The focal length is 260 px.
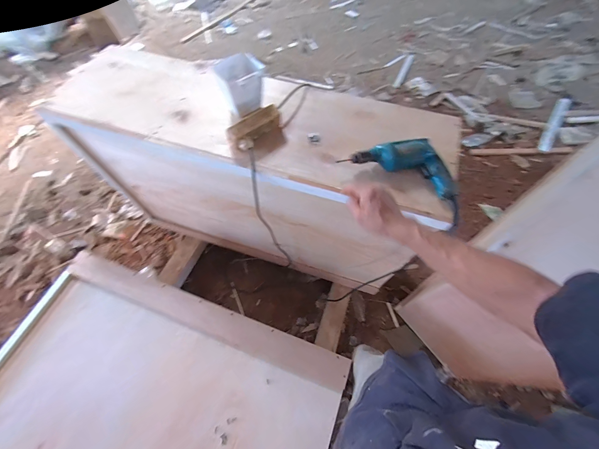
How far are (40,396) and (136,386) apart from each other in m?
0.29

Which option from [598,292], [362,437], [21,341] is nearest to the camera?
[598,292]

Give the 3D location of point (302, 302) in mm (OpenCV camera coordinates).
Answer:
(17, 397, 1341)

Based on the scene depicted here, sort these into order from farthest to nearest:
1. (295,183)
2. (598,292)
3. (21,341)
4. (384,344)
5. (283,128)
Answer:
(384,344) → (21,341) → (283,128) → (295,183) → (598,292)

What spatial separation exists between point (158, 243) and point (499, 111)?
2.58m

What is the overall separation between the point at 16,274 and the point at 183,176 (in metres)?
1.33

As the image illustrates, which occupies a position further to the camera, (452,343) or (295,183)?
(452,343)

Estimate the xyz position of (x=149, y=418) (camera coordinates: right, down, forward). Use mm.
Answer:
(-427, 553, 751)

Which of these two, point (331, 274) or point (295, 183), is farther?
point (331, 274)

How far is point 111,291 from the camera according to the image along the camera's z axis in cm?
91.2

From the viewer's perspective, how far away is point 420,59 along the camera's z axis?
2.28 m

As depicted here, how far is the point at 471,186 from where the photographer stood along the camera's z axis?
157.6 cm

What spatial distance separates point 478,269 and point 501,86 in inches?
95.92

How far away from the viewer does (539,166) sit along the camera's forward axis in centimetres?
164.2

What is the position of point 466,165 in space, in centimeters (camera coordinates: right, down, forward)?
(101.1, -35.6, 159.4)

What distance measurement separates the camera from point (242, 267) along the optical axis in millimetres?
1413

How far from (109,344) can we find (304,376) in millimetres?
634

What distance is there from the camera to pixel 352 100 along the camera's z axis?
81.5 centimetres

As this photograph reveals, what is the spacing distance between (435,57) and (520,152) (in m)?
1.13

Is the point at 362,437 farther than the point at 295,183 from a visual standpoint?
No

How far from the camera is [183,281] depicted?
4.349 ft

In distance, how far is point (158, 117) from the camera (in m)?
0.79

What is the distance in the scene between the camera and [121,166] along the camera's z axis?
0.98 meters
